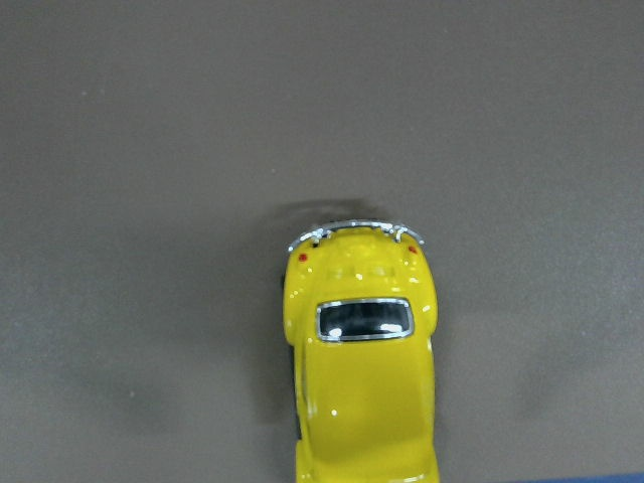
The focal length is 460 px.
the surface at (21, 317) camera distance: 0.161 m
distance the surface at (187, 70) to the surface at (583, 147): 0.129 m
nearer item, the surface at (135, 449) vs the surface at (187, 70): the surface at (187, 70)
viewer distance to the surface at (583, 147): 0.151 m
depth to the surface at (246, 327): 0.163 m
